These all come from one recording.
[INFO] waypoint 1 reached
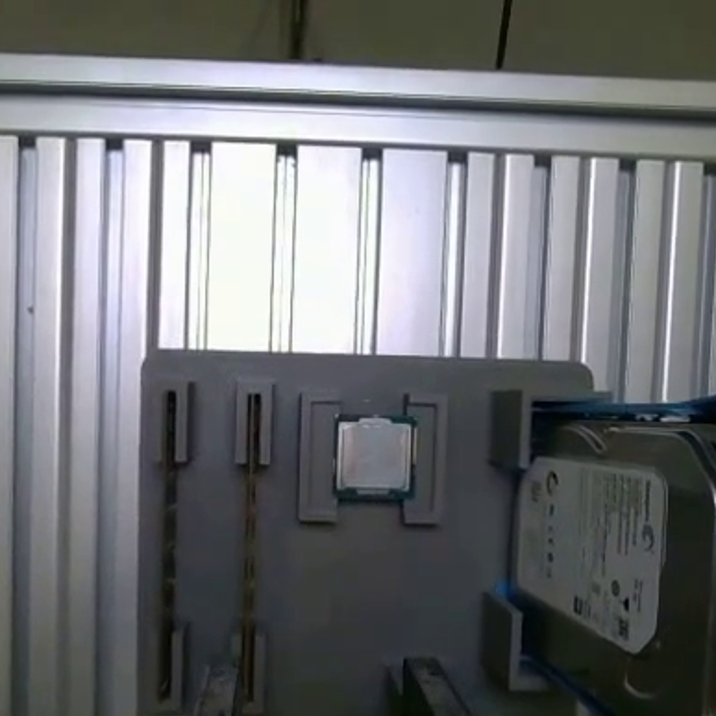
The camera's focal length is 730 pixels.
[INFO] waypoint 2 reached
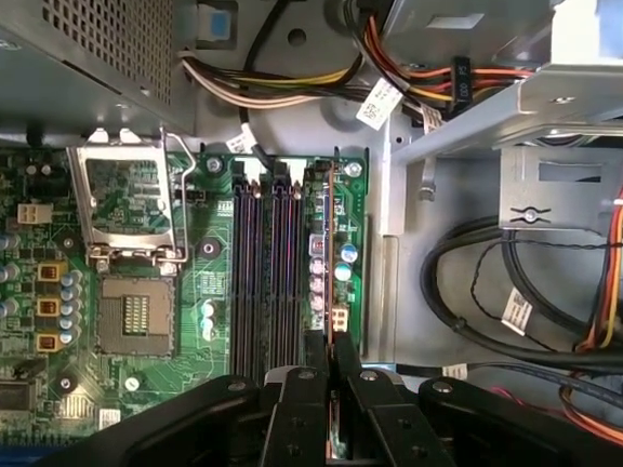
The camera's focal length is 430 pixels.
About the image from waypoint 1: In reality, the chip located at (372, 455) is 3 centimeters wide.
